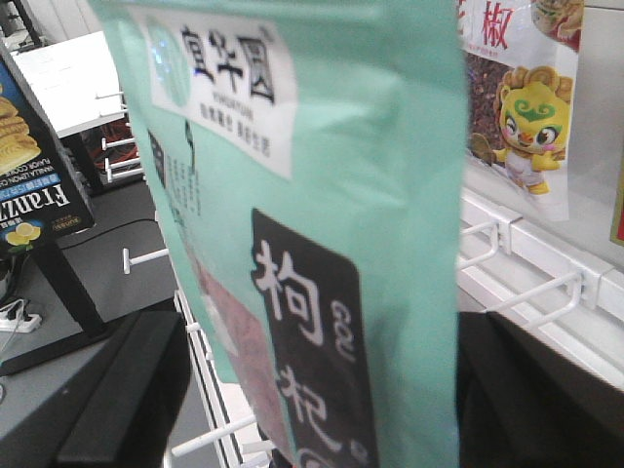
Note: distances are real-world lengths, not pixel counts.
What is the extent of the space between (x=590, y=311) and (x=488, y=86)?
24.8 cm

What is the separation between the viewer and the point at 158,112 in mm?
113

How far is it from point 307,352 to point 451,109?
0.049m

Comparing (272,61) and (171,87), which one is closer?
(272,61)

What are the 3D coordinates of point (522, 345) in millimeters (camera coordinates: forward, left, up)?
(90, -39, -23)

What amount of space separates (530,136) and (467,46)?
0.071 m

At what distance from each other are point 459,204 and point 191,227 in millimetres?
73

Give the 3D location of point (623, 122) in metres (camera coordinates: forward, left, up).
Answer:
(0.320, -0.205, 0.067)

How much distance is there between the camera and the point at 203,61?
86mm

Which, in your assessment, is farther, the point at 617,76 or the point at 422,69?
the point at 617,76

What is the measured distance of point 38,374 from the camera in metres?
1.425

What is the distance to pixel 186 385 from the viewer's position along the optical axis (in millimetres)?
111

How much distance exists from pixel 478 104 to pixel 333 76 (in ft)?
0.857

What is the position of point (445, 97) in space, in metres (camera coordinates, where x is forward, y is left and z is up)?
(0.063, -0.017, 0.016)

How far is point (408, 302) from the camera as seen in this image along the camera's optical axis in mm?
70

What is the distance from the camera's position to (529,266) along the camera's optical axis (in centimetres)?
47.5

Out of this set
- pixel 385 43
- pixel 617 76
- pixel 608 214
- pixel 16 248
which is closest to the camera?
pixel 385 43

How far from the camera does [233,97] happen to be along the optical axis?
0.271 ft

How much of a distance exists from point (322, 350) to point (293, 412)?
3.2 centimetres

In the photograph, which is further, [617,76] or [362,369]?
[617,76]

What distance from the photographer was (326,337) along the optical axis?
0.266 ft

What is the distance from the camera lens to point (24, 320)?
1.607 m

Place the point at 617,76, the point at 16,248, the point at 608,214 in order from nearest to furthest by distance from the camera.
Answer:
the point at 617,76, the point at 608,214, the point at 16,248
